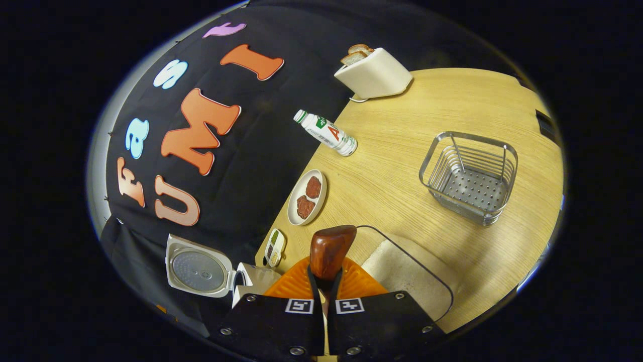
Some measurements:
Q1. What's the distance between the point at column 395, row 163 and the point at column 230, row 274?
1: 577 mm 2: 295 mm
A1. 1

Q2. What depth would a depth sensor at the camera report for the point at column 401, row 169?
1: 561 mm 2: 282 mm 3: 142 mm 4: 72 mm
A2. 2

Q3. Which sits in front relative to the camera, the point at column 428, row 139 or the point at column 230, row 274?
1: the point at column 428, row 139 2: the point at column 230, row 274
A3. 1

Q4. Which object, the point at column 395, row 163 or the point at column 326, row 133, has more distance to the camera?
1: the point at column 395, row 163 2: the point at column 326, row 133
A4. 2

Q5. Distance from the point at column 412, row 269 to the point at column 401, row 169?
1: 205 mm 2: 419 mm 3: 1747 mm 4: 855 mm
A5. 1

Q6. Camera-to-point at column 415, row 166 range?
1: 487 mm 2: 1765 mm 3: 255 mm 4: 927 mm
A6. 3

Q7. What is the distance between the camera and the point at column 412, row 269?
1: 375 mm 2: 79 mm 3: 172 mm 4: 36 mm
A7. 3

